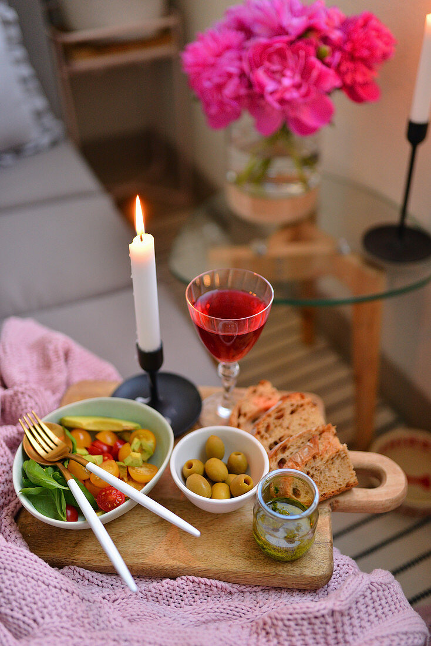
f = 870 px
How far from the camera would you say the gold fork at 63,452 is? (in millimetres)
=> about 792mm
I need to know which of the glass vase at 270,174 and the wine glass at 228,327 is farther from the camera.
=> the glass vase
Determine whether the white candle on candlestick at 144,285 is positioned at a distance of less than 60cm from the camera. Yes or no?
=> no
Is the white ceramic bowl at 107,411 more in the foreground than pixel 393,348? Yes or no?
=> yes
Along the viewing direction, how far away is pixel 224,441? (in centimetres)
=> about 81.7cm
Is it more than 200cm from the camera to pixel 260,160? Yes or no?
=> no
